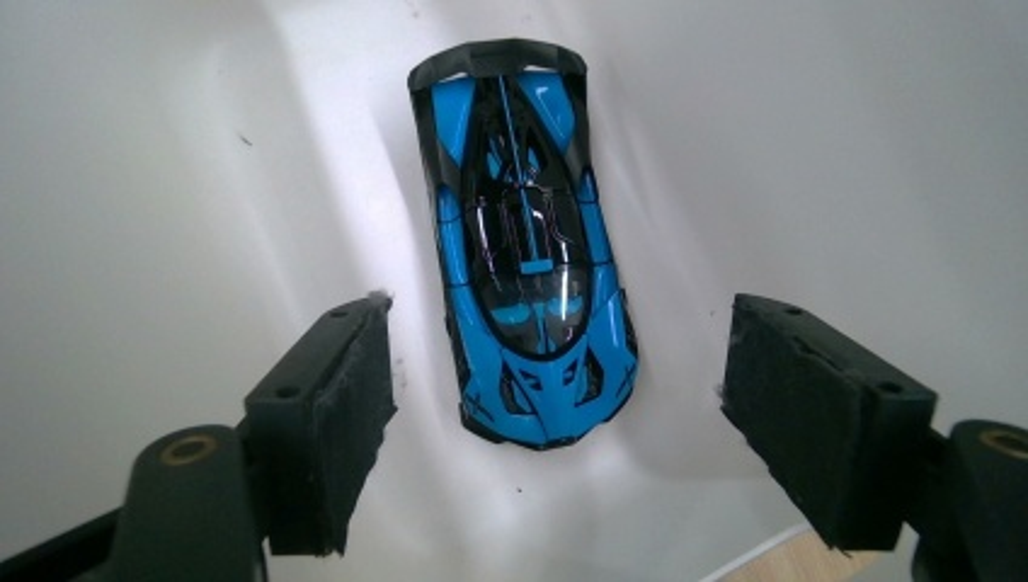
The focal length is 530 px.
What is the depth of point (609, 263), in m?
0.197
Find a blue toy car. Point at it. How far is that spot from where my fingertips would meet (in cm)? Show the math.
Where the fingertips would meet: pixel (554, 321), depth ≈ 11.2 cm
Blue toy car: pixel (537, 316), depth ≈ 18.9 cm
Ahead = object depth - fingertip depth = 18.9 - 11.2 = 7.7 cm
Right of the fingertips ≈ 0.0 cm
Down from the fingertips ≈ 0.3 cm
Straight-line distance = √(ahead² + right² + down²) = √(7.7² + 0.0² + 0.3²) = 7.7 cm
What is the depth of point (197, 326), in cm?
20.7
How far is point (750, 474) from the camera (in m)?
0.221
